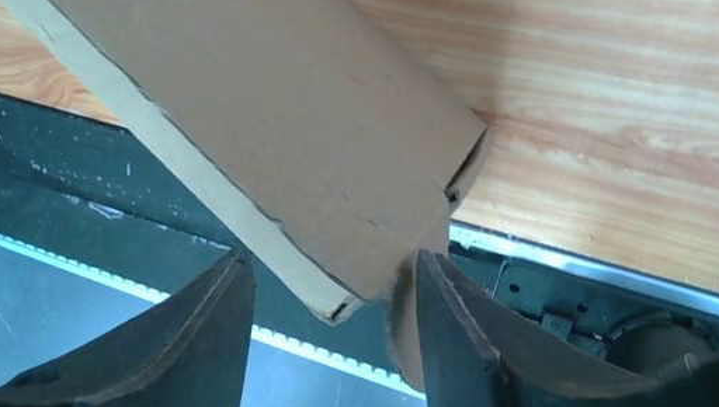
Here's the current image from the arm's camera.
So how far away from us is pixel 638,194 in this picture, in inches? Roughly 13.5 in.
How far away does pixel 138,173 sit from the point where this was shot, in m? Estimated at 0.435 m.
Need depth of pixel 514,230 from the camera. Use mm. 370 mm or so.
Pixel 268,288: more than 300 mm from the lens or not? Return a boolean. True
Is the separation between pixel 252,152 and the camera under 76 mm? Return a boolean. False
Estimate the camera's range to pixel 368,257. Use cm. The camera is 14.7 cm from pixel 368,257.
